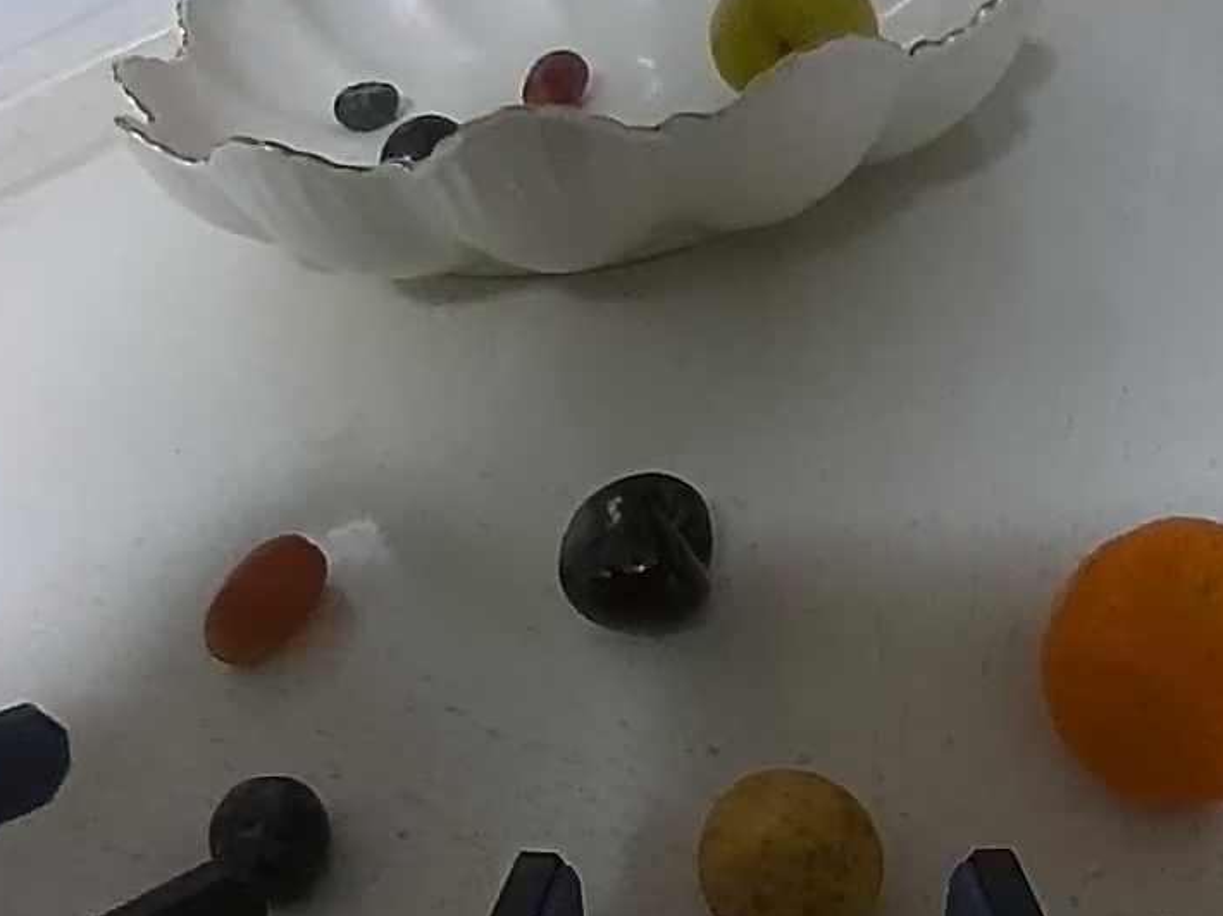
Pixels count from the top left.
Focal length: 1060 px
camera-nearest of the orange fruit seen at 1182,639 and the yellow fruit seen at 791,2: orange fruit
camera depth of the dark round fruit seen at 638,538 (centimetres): 17.8
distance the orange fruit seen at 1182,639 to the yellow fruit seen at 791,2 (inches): 8.4
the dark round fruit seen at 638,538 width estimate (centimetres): 2.6
